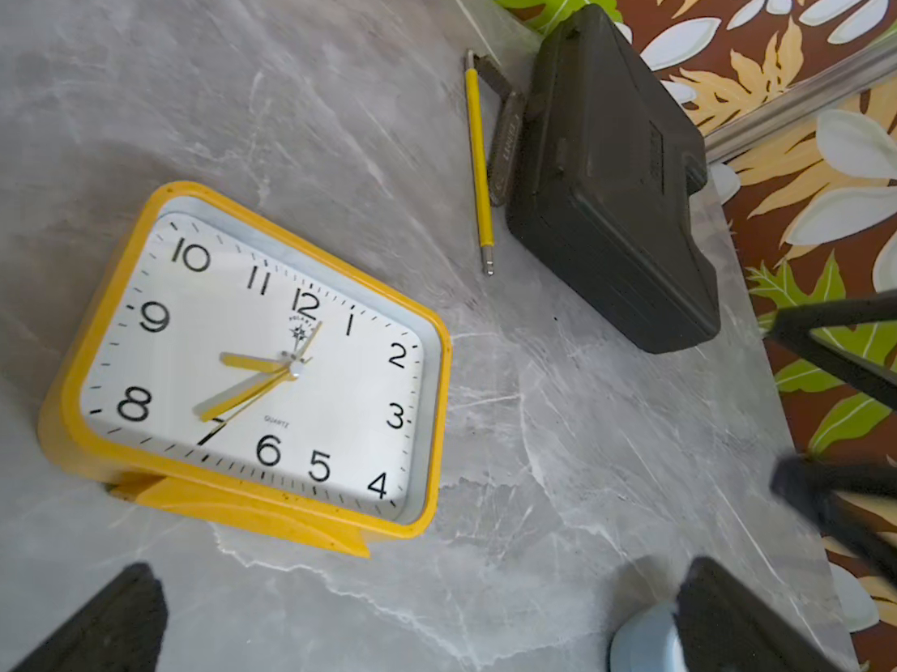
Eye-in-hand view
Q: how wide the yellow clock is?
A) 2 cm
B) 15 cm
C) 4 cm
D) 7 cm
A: B) 15 cm
